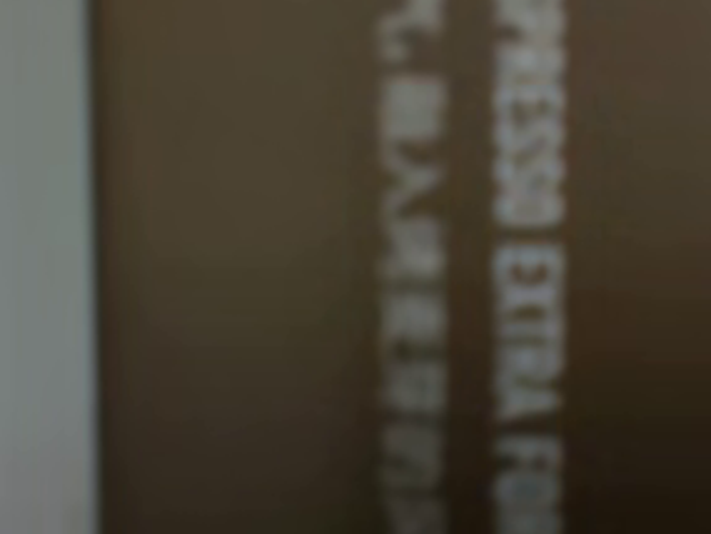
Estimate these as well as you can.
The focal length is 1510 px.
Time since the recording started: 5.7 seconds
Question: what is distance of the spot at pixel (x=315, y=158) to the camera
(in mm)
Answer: 74

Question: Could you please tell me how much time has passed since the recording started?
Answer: 5.7 seconds

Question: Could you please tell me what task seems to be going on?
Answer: The camera is very close to a brown printed surface, but no specific task can be made out.

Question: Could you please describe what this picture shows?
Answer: It is a blurry close-up of a dark brown surface with two lines of pale lettering running vertically, beside a light grey strip on the left.

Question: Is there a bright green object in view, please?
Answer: No, there isn't.

